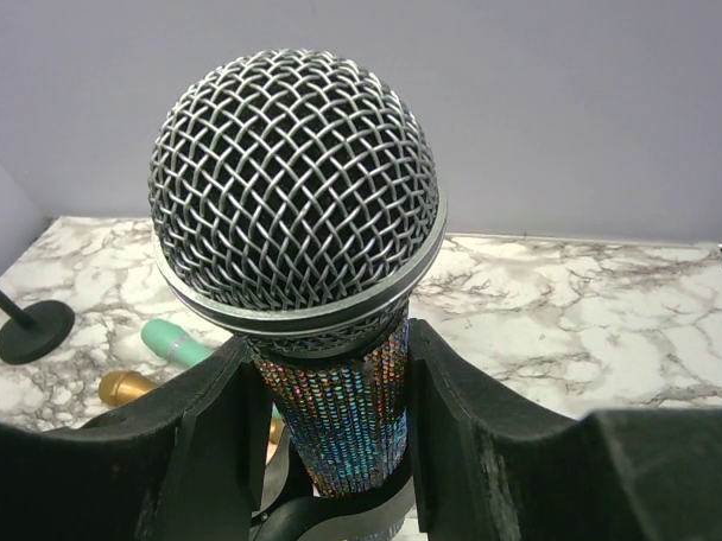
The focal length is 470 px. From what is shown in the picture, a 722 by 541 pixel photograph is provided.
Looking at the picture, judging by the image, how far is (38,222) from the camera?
2.997ft

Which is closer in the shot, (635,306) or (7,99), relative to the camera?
(635,306)

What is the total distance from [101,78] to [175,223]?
28.59 inches

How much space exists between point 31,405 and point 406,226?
2.319ft

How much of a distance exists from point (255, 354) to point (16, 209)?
100.1cm

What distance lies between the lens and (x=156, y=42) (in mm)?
595

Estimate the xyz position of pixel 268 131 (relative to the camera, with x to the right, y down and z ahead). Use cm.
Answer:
(-1.4, -2.1, 7.0)

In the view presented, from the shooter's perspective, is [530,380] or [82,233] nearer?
[530,380]

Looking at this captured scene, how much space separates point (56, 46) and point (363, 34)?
440 millimetres

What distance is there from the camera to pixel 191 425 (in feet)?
0.24

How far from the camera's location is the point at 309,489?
6.48 inches

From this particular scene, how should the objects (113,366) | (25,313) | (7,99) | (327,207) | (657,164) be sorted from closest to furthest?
1. (327,207)
2. (657,164)
3. (113,366)
4. (25,313)
5. (7,99)

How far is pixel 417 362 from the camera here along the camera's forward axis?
11.1cm

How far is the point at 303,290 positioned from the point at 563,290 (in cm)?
59.2

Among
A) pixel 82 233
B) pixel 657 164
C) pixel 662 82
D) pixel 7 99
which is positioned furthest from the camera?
pixel 82 233

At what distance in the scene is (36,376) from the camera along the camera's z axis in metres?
0.63

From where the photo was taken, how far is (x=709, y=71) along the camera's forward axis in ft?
1.56

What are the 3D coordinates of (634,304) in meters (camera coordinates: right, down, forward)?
(0.335, 0.041, 0.567)

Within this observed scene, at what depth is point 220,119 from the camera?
0.07 meters

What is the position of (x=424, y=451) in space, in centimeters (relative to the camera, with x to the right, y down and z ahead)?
(1.5, 4.2, 10.8)

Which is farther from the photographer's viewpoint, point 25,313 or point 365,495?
point 25,313

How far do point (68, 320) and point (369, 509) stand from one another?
0.69 metres

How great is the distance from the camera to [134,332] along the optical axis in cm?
66.1
